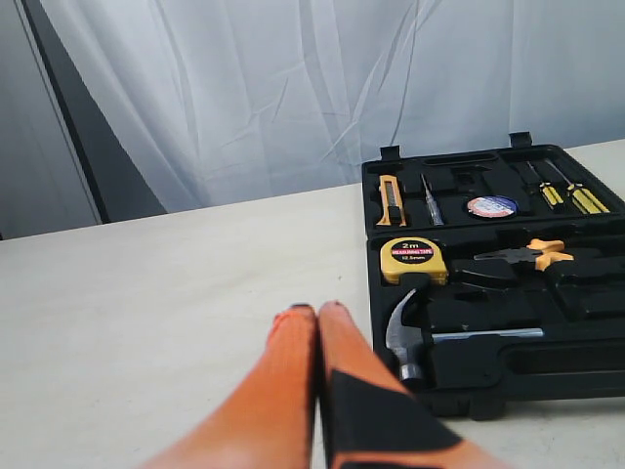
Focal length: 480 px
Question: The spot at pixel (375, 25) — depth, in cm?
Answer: 62.8

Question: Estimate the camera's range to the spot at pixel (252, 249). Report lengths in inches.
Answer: 22.7

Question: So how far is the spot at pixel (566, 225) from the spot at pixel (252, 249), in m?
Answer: 0.338

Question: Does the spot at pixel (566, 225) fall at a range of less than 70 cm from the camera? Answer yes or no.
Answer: yes

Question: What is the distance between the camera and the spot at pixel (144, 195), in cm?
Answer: 80.5

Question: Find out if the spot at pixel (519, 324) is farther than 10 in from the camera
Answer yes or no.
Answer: yes

